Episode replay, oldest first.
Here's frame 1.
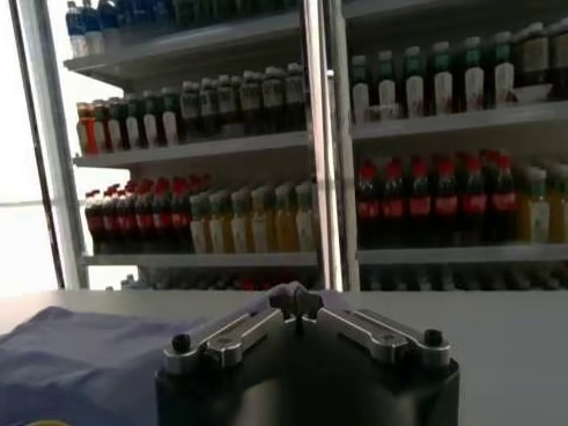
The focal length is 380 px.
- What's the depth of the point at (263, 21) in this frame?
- 113 cm
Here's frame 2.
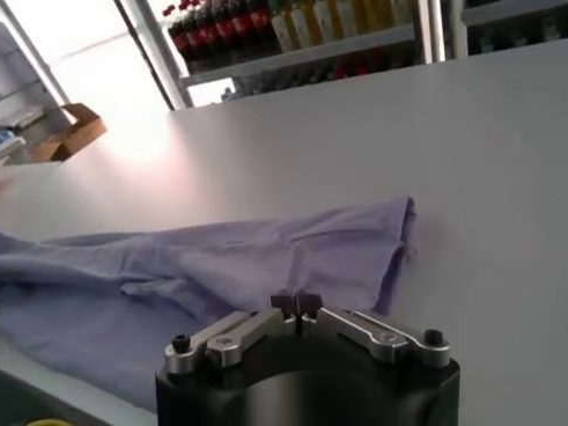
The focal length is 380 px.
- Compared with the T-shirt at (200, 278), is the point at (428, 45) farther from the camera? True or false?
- true
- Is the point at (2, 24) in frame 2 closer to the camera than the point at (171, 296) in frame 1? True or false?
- false
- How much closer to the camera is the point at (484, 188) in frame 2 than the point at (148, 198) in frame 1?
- 98 cm
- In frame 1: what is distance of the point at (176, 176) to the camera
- 163 cm
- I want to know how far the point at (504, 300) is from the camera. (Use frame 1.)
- 53 cm
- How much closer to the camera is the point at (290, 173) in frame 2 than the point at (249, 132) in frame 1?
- 75 cm
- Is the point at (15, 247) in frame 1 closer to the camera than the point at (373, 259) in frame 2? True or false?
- false
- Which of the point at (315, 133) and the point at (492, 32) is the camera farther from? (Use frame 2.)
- the point at (492, 32)
